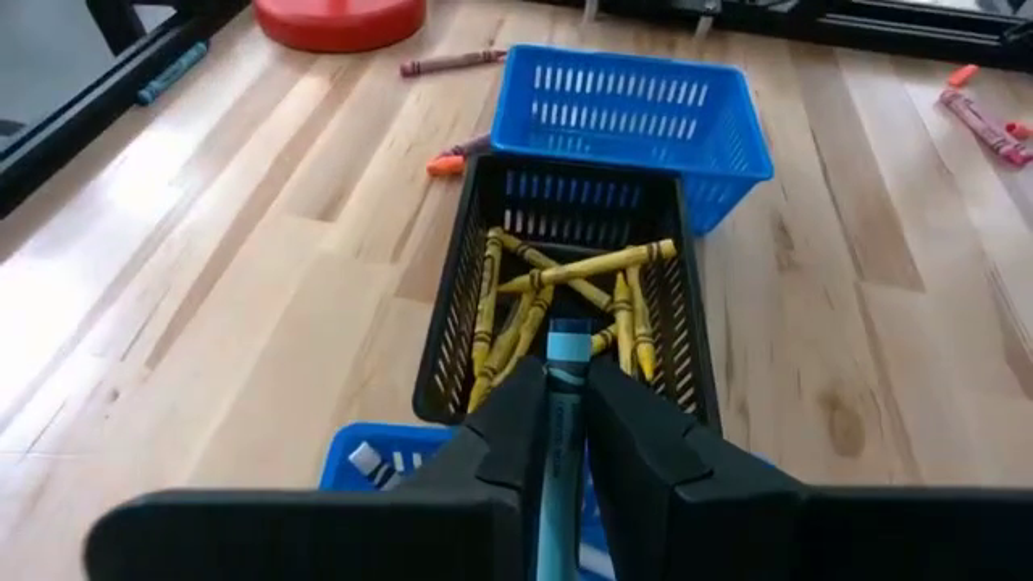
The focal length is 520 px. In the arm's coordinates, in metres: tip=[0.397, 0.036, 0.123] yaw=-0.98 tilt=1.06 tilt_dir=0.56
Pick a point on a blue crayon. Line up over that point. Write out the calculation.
Blue crayon: pixel (560, 426)
Where the gripper would land: (568, 386)
Error right in the image ≈ -0.003 m
Error up in the image ≈ -0.015 m
Image right, in the arm's axes = (cos(yaw), sin(yaw)) = (cos(-0.98), sin(-0.98)) = (0.557, -0.830)
Image up, in the arm's axes = (-sin(yaw), cos(yaw)) = (0.830, 0.557)
Move = error right · image right + error up · image up = -0.003 · (0.557, -0.830) + (-0.015) · (0.830, 0.557) = (-0.014, -0.006) m
Goal = tip + move = (0.397, 0.036) + (-0.014, -0.006) = (0.383, 0.030) m
Length of the move = √((-0.014)² + (-0.006)²) = 0.015 m
Lined up before the move (within 0.02 m)? 0.015 < 0.02, so yes
